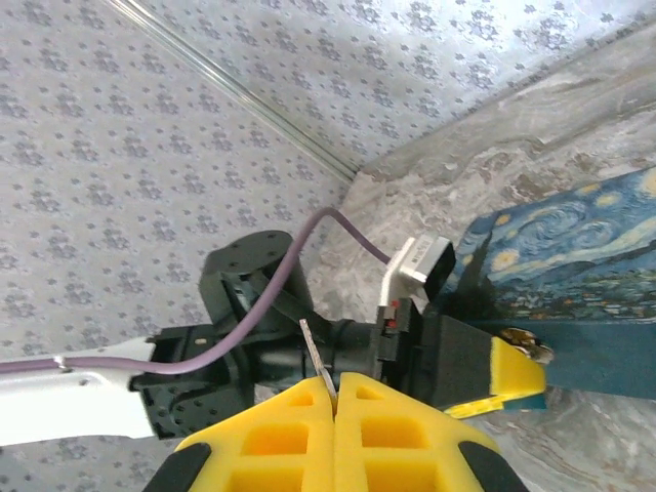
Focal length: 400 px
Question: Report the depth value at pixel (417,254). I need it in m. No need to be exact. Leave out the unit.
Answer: 0.29

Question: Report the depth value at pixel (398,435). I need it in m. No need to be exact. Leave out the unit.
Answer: 0.07

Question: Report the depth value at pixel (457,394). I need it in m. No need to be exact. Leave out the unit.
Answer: 0.23

